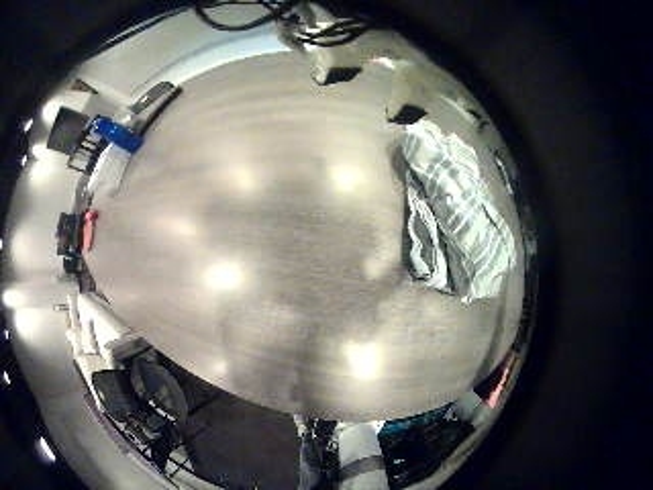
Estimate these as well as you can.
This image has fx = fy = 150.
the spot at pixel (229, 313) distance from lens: 0.227 metres
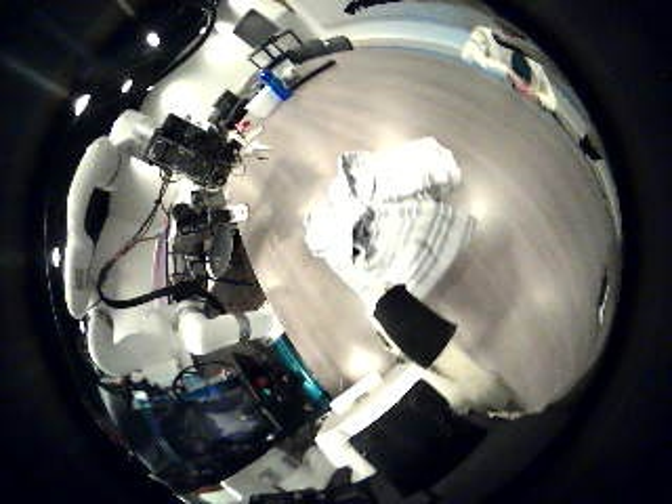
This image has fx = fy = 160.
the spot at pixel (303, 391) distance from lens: 0.435 metres
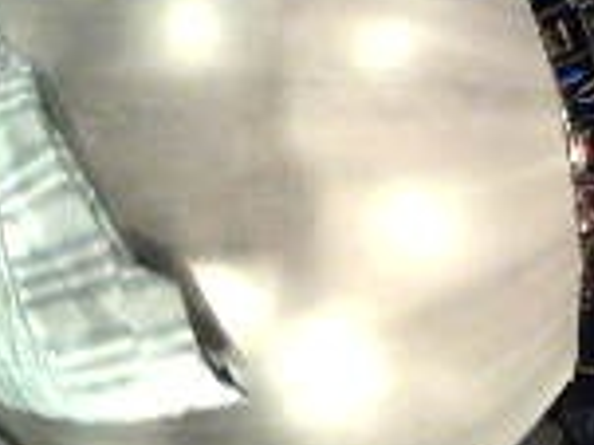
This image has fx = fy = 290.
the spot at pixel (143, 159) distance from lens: 0.216 metres
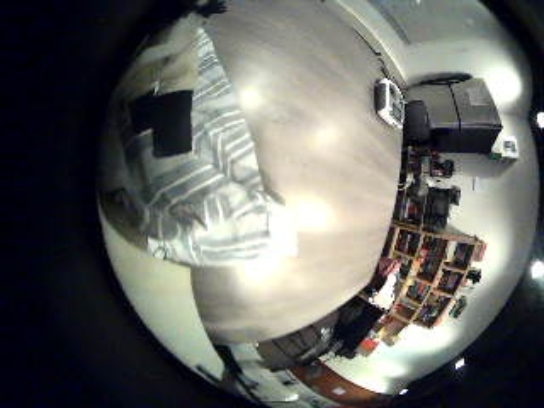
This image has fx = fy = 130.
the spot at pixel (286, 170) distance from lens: 0.206 metres
